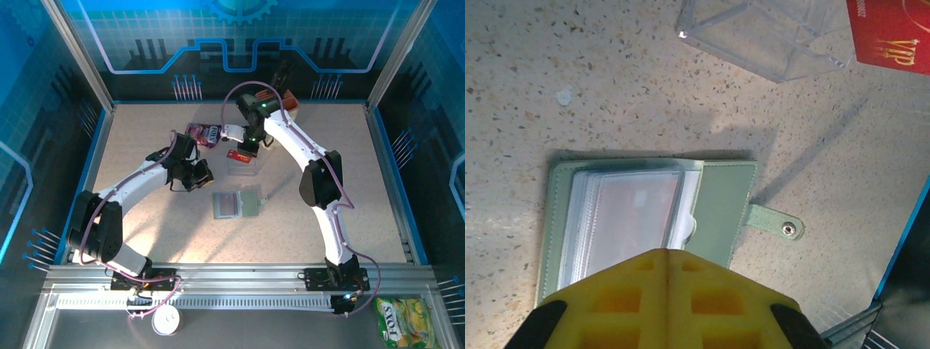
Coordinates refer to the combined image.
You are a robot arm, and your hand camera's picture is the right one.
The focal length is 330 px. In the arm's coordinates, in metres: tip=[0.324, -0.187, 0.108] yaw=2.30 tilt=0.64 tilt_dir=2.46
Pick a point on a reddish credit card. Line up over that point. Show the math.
Reddish credit card: pixel (634, 215)
Spot straight below the gripper: (560, 163)
Offset right in the image ≈ 0.036 m
Offset up in the image ≈ -0.040 m
Image right, in the arm's axes = (cos(yaw), sin(yaw)) = (cos(2.30), sin(2.30)) = (-0.666, 0.746)
Image up, in the arm's axes = (-sin(yaw), cos(yaw)) = (-0.746, -0.666)
Move = offset right × image right + offset up × image up = 0.036 × (-0.666, 0.746) + (-0.040) × (-0.746, -0.666) = (0.006, 0.053) m
Target = tip + move = (0.324, -0.187) + (0.006, 0.053) = (0.330, -0.134) m
Distance to move = √(0.006² + 0.053²) = 0.053 m
Lined up to begin with (within 0.02 m)? 0.053 ≥ 0.02, so no
